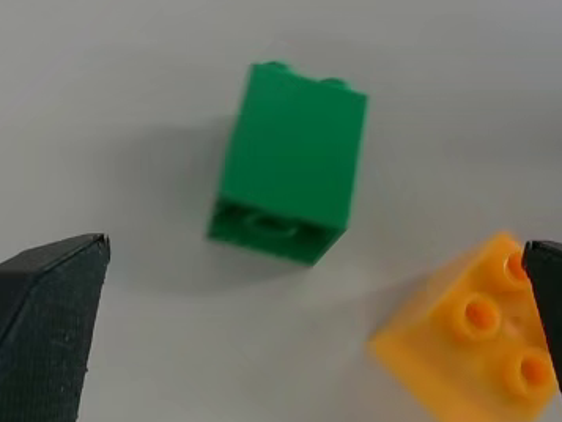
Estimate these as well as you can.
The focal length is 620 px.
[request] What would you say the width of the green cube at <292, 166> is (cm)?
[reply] about 3.1 cm
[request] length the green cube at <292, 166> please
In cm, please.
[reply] about 4.7 cm
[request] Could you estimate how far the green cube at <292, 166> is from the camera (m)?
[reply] about 0.147 m
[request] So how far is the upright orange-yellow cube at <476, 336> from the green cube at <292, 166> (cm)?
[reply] about 5.6 cm
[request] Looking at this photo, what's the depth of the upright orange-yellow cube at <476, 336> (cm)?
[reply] about 13.1 cm
